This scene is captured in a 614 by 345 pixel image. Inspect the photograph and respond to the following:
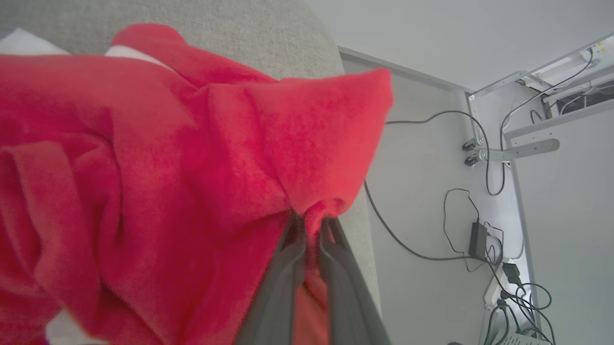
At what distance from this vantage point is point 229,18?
220 mm

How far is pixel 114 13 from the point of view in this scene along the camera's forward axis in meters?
0.167

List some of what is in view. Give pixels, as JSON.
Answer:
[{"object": "bracket", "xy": [518, 150]}, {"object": "cable", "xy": [407, 247]}, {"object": "garment", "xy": [143, 168]}]

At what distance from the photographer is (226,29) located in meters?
0.216

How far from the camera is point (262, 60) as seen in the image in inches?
8.94

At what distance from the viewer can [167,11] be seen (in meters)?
0.190

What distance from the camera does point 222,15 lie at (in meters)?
0.218
